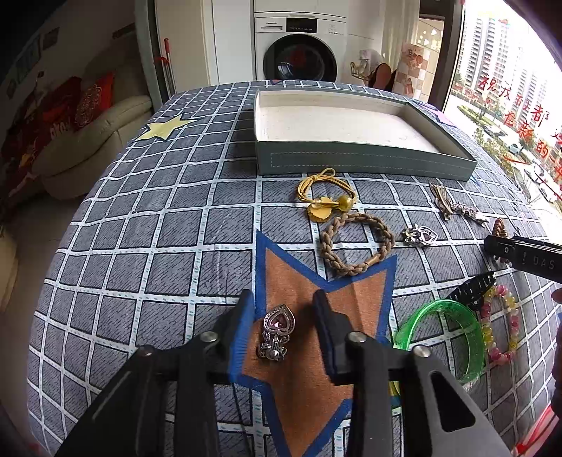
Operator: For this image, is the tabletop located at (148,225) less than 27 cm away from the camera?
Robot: yes
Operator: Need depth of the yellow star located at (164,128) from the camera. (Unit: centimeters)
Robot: Roughly 29.8 cm.
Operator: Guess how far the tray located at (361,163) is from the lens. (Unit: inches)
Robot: It's roughly 7.8 in from the lens.
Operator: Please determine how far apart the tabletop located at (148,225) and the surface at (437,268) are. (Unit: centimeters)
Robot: Best guess: 24.4 cm.
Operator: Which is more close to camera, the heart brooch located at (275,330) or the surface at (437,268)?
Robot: The heart brooch located at (275,330), by the look of it.
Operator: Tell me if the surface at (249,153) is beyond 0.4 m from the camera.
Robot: no
